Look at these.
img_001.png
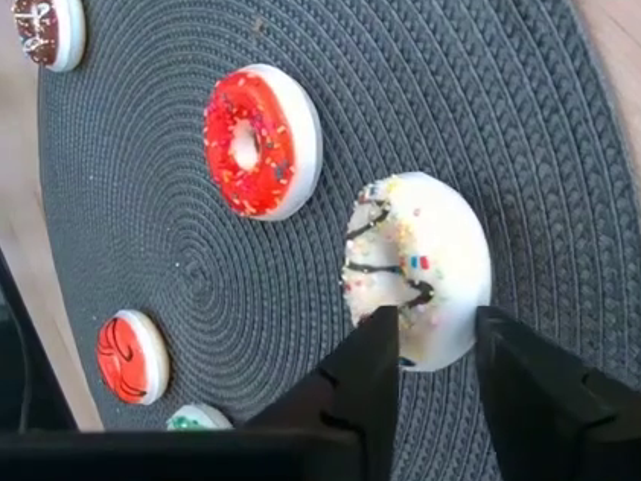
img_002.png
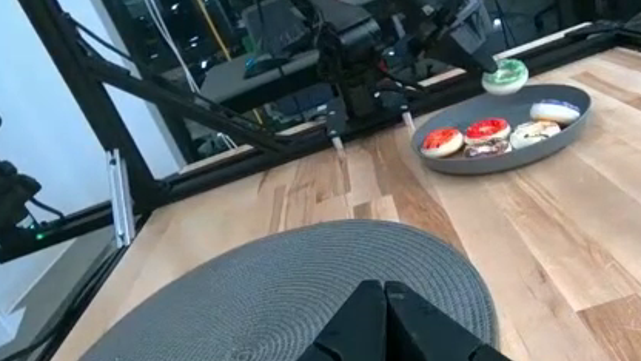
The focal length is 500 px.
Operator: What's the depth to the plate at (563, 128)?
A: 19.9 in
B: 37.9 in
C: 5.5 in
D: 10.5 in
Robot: A
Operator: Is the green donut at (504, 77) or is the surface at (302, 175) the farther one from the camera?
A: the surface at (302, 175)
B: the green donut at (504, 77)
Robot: A
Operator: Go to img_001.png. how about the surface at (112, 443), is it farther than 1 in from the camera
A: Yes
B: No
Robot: A
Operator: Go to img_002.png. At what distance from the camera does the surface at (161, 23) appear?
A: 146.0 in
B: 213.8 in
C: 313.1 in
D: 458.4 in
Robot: A
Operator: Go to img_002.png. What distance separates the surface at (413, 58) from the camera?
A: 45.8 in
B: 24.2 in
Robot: B
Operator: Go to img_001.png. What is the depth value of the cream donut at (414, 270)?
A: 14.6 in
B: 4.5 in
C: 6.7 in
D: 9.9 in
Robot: B
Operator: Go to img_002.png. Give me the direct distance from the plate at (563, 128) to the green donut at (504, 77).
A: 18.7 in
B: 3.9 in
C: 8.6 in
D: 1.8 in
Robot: B
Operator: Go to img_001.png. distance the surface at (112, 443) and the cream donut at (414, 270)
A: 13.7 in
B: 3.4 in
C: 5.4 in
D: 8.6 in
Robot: B
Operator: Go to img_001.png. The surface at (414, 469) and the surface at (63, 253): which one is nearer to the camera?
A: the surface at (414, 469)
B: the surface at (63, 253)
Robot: A
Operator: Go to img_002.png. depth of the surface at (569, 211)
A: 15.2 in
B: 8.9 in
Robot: A
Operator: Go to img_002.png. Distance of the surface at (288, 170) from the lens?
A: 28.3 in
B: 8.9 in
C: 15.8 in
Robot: A
